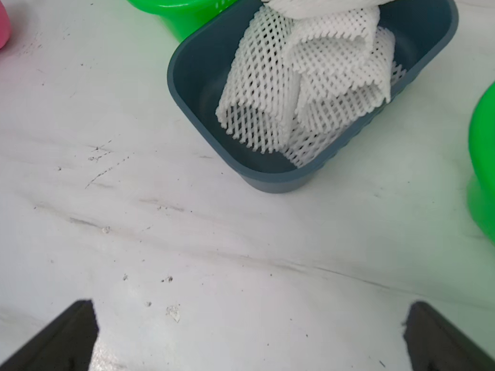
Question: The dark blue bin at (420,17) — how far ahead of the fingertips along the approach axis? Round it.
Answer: That'd be 0.27m.

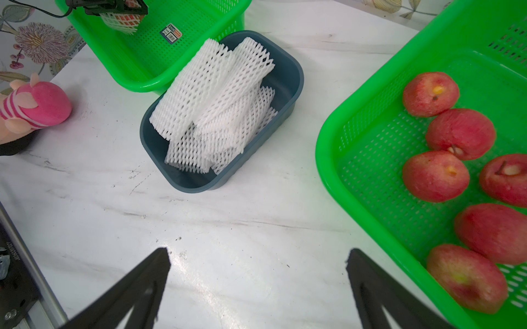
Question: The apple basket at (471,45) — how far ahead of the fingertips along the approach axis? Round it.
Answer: That'd be 0.27m.

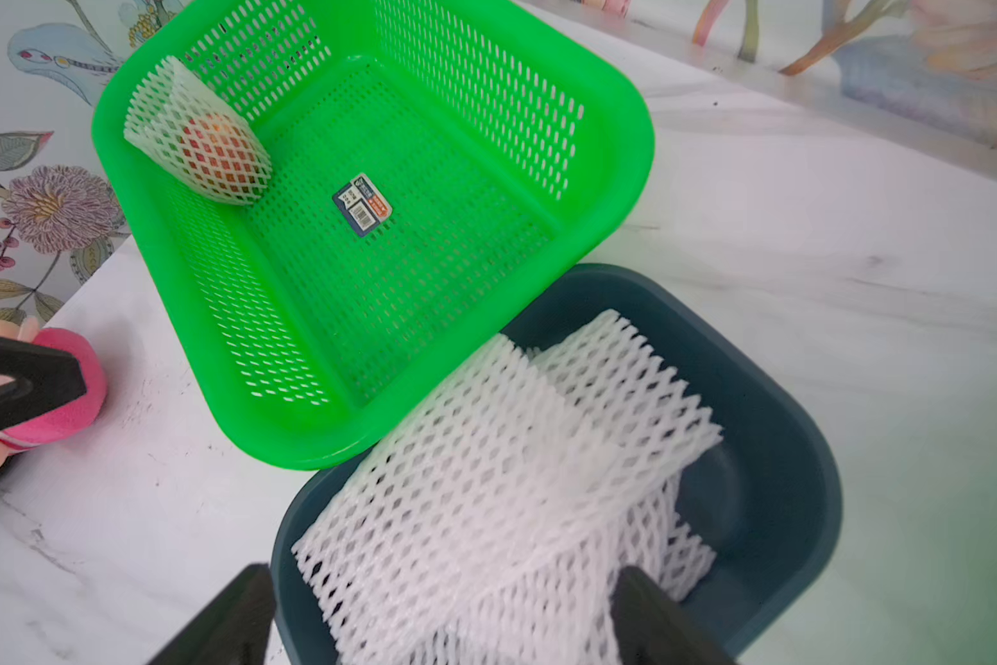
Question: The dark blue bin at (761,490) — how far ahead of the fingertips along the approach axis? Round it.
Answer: That'd be 0.10m.

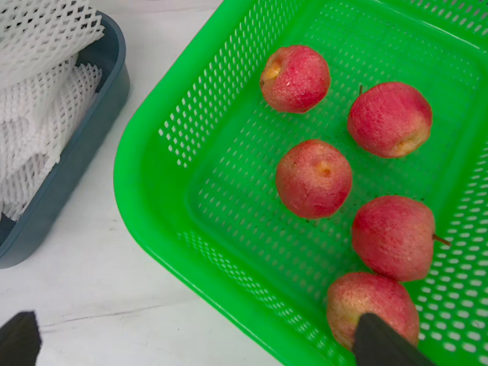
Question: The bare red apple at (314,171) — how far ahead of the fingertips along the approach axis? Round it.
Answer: That'd be 0.15m.

